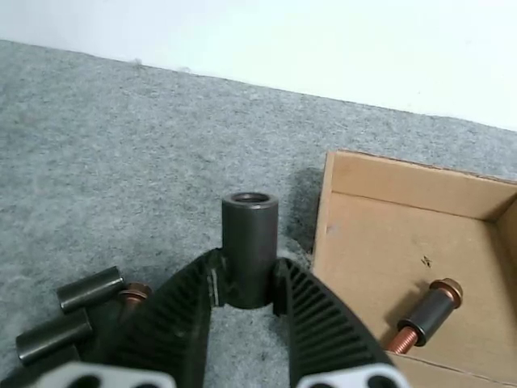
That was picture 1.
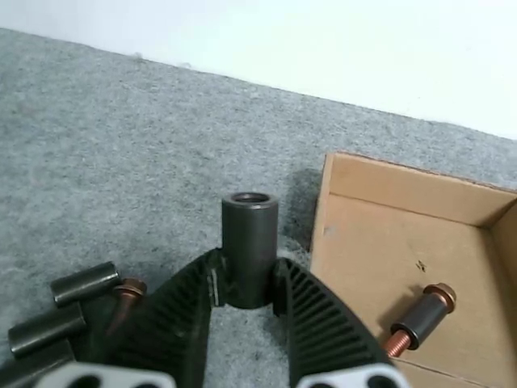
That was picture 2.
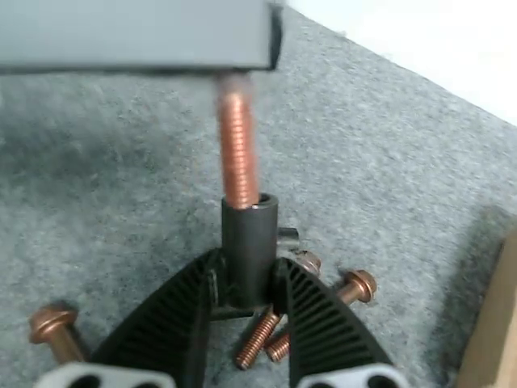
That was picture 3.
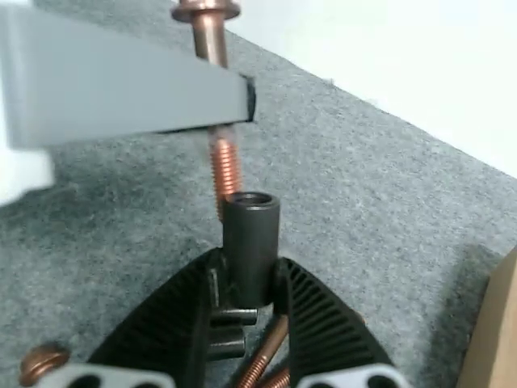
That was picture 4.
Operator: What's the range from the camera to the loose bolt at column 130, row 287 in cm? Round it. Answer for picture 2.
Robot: 21 centimeters
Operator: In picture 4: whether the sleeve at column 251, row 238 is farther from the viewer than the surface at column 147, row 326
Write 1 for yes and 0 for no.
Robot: 1
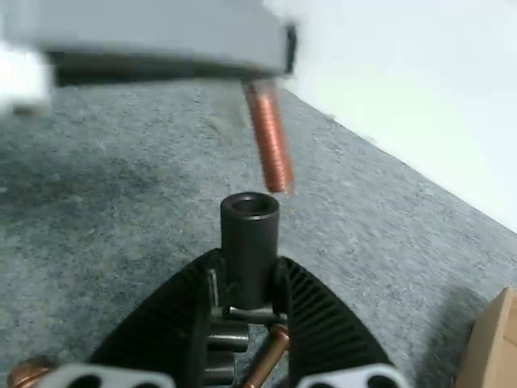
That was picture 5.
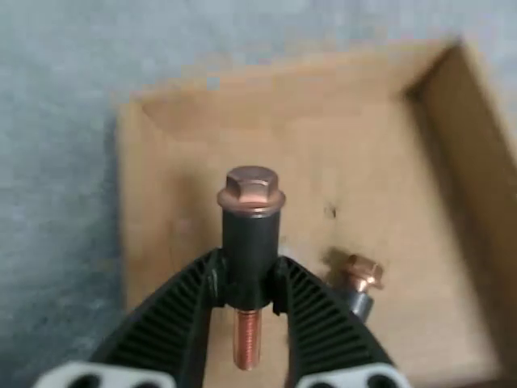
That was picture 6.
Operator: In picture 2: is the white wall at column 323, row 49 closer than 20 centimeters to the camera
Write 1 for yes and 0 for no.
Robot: 0
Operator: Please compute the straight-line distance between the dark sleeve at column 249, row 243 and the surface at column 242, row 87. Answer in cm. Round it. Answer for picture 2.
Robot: 35 centimeters
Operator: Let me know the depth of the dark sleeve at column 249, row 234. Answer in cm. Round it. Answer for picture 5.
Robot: 12 centimeters
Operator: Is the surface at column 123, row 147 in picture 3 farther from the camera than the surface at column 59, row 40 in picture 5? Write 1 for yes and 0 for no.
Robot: 1
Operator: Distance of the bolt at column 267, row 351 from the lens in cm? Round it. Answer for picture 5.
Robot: 21 centimeters
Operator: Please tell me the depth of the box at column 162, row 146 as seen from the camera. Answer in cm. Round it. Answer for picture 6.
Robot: 19 centimeters
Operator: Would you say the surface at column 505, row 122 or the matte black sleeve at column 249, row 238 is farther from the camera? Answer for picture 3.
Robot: the surface at column 505, row 122
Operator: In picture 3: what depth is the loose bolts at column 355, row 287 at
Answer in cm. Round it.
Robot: 21 centimeters
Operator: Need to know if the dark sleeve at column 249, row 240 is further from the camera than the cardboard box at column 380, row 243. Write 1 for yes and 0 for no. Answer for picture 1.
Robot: 0
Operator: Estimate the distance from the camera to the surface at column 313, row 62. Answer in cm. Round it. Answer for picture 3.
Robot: 40 centimeters
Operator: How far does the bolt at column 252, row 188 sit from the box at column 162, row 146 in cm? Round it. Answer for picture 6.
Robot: 10 centimeters
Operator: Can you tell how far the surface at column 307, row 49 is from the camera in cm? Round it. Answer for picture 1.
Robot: 42 centimeters
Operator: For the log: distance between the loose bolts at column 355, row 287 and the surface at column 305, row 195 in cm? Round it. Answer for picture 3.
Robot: 8 centimeters
